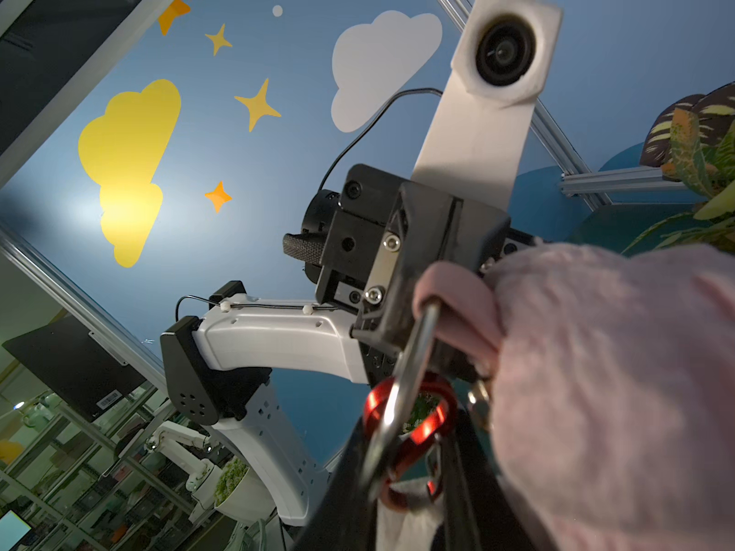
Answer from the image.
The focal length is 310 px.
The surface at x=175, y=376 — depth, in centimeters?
36.6 cm

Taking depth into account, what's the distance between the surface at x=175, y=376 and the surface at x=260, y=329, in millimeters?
132 mm

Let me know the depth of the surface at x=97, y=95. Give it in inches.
28.3 in

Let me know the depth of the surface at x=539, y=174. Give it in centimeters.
70.7 cm

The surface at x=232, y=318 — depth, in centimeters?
32.6 cm

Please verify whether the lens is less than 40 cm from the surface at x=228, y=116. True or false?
false

